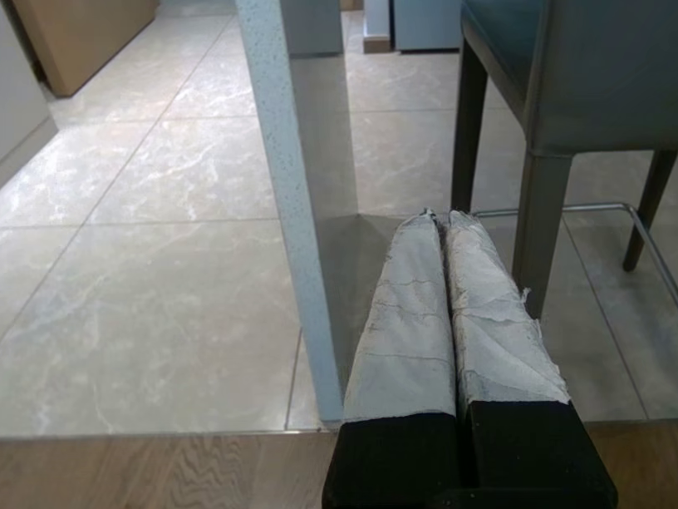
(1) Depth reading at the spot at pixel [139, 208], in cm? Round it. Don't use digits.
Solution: one hundred forty-eight centimetres
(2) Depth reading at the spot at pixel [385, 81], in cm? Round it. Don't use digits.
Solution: two hundred three centimetres
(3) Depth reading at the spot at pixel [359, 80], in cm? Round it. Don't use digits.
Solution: two hundred five centimetres
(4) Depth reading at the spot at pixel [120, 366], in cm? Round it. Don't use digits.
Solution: one hundred six centimetres
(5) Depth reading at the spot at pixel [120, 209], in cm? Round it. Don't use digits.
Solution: one hundred forty-nine centimetres
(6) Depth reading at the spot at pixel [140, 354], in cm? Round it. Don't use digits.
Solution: one hundred eight centimetres
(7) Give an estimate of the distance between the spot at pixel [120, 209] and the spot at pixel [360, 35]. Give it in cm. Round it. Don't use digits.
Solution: one hundred forty-four centimetres
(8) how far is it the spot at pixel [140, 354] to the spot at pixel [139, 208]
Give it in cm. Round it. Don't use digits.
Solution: fifty-three centimetres
